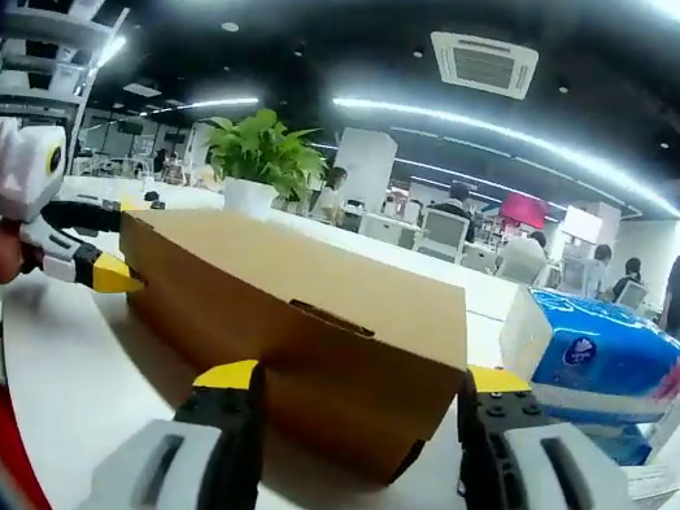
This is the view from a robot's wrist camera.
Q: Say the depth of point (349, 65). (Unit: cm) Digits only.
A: 274.8
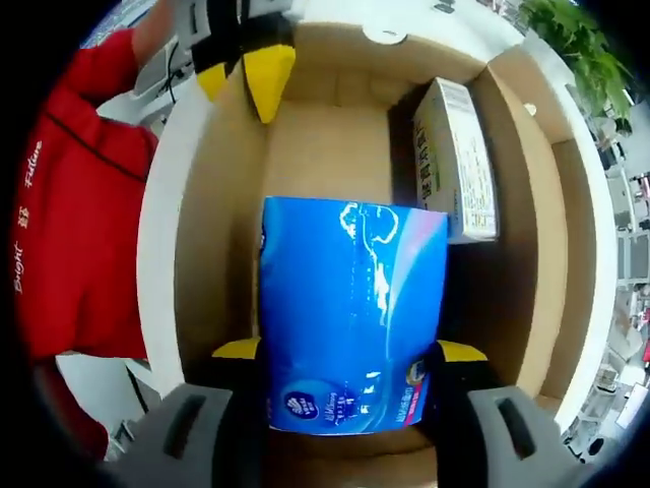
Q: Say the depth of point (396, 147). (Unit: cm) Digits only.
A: 16.4
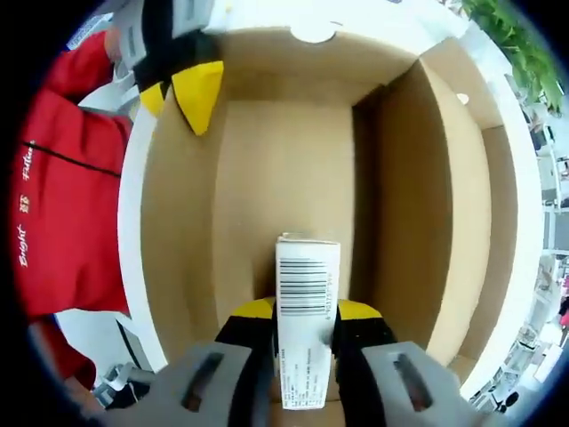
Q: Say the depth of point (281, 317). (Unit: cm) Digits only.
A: 7.7
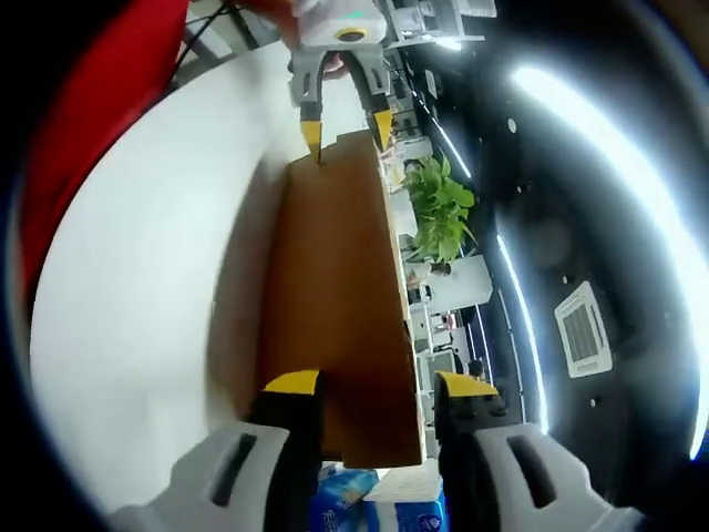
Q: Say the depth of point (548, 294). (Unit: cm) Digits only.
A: 250.6
